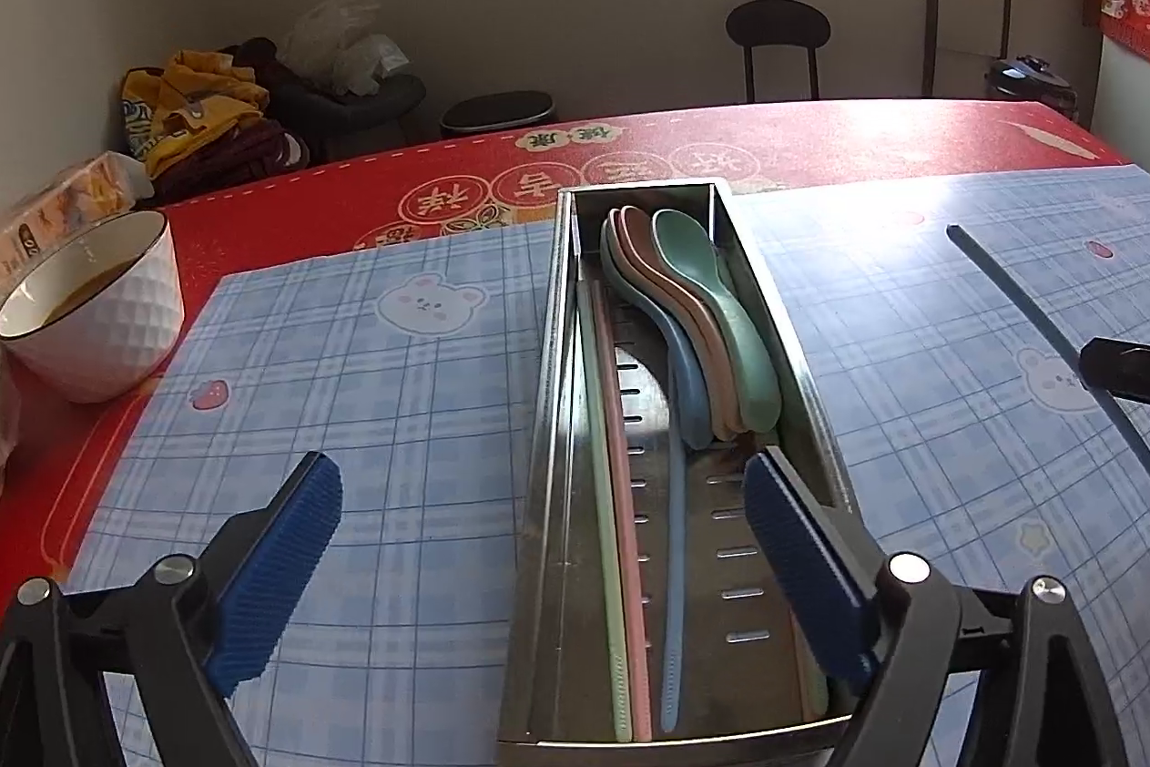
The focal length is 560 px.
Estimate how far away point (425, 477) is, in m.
0.214
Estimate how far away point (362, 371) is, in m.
0.273
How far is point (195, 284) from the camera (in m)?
0.378
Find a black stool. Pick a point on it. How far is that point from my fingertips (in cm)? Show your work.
Where the fingertips would meet: pixel (537, 447), depth ≈ 13.1 cm
Black stool: pixel (499, 111), depth ≈ 106.7 cm
Forward = object depth - fingertip depth = 106.7 - 13.1 = 93.6 cm
Right of the fingertips ≈ -7.7 cm
Down from the fingertips ≈ -40.8 cm
Straight-line distance = √(forward² + right² + down²) = √(93.6² + (-7.7)² + (-40.8)²) = 102.4 cm
